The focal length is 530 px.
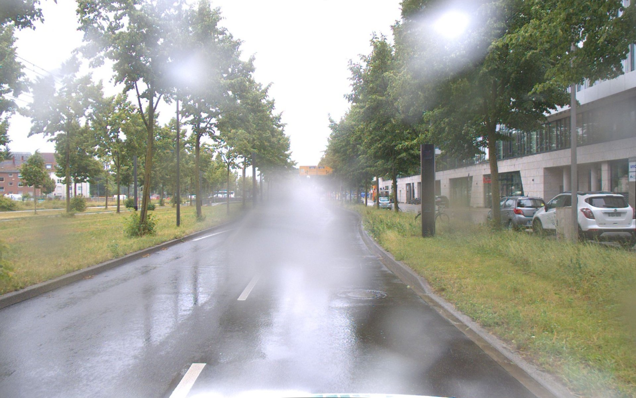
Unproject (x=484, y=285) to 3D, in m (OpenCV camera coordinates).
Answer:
(2.50, 1.32, 8.27)

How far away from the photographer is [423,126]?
24.8 meters

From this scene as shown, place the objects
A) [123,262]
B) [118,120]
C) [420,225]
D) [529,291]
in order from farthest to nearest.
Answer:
[118,120] > [420,225] > [123,262] > [529,291]

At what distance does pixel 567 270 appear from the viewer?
8763 mm

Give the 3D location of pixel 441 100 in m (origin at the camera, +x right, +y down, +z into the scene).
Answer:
(3.69, -2.81, 16.65)

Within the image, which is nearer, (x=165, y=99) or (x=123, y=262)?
(x=123, y=262)

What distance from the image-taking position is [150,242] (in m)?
14.6

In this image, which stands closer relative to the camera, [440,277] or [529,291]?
[529,291]

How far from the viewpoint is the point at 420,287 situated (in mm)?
9231

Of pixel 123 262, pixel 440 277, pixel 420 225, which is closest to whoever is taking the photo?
pixel 440 277

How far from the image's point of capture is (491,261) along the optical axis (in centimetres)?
1063

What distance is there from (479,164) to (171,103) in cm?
4653

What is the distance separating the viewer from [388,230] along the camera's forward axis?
18215 millimetres

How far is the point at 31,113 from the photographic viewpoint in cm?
3041

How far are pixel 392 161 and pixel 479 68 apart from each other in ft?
68.3

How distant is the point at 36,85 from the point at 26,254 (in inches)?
1102

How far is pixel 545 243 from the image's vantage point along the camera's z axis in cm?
1098

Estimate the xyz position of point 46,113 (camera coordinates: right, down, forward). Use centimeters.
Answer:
(-1826, -517, 3533)

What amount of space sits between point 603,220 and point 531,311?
35.4 feet

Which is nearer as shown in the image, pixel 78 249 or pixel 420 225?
pixel 78 249

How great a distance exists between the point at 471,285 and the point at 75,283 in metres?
6.52

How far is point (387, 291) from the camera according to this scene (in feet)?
28.2

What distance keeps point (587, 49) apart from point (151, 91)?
44.7 ft
